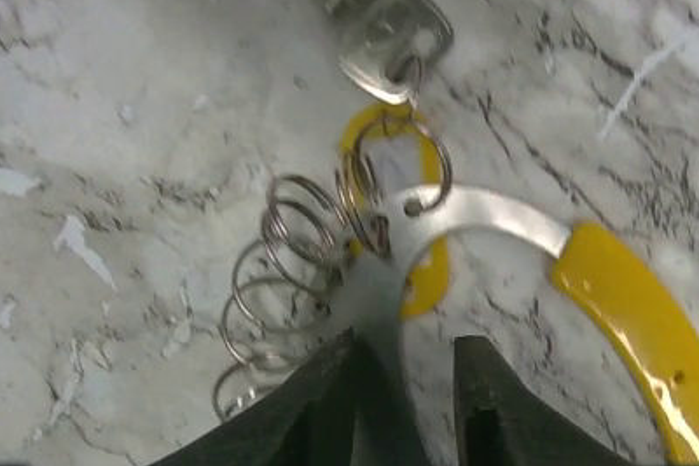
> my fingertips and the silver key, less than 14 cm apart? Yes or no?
Yes
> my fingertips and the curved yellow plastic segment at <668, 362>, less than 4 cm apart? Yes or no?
No
